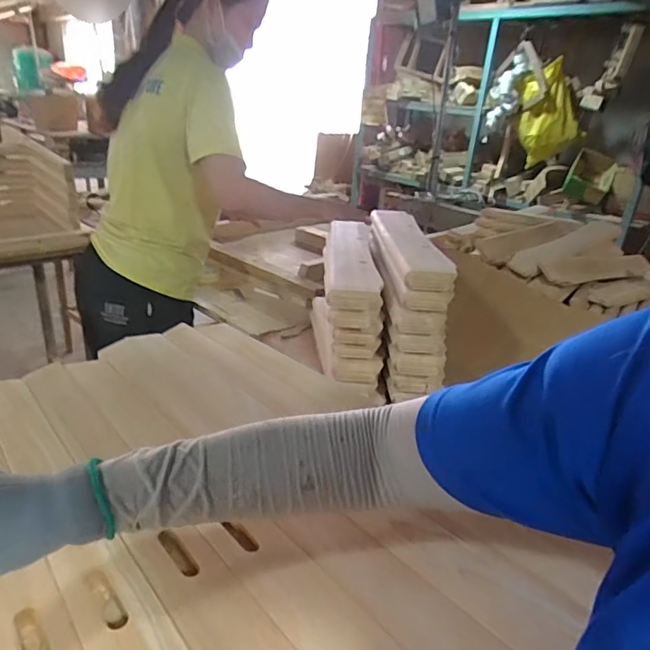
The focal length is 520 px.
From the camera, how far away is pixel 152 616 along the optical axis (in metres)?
0.382

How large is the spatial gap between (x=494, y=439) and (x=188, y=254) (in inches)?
42.41

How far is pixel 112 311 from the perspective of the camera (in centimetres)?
122.2

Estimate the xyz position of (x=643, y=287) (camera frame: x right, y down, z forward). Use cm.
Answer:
(90.6, -10.7, 146.5)

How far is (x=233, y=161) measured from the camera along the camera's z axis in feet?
3.623

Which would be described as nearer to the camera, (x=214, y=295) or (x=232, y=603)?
(x=232, y=603)

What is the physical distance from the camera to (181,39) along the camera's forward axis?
1244mm

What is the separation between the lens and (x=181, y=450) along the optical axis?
1.130 ft

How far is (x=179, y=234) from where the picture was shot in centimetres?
131.0

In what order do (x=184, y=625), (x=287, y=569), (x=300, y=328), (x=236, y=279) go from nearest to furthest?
(x=184, y=625)
(x=287, y=569)
(x=300, y=328)
(x=236, y=279)

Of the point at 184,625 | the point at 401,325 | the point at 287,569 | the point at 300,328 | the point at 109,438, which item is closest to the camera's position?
the point at 184,625

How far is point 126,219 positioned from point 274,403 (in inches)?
30.92

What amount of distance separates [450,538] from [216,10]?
1.307m

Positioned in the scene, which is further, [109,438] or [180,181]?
[180,181]

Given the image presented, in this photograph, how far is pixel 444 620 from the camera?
39.5 centimetres

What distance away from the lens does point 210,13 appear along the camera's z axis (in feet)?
4.169

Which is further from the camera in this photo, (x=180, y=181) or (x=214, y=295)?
(x=214, y=295)

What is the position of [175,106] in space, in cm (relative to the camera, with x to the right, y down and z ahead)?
(-33.5, -49.1, 115.8)

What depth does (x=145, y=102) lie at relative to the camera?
116.0 cm

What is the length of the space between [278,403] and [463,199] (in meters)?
2.014

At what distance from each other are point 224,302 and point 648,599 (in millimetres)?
1205

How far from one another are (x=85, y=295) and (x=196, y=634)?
1.033 meters

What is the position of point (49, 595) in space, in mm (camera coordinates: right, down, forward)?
(-210, 207, 394)
